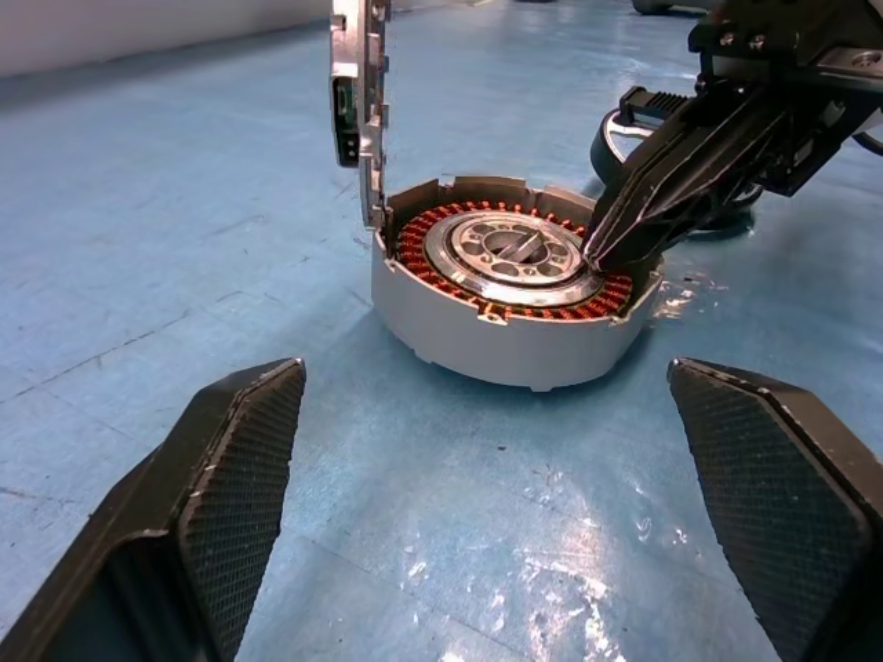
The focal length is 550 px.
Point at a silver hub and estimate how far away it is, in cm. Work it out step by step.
Pixel: (513, 258)
Opposite edges: (425, 247), (585, 267)
Apparent size = sqrt((585 - 425)**2 + (267 - 247)**2) = 161 px
Real size ~ 5.1 cm
Depth = focal length * real size / apparent size = 550 * 5.1 / 161 = 17.4 cm
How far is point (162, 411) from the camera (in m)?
0.158
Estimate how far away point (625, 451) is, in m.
0.146
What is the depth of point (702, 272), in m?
0.218
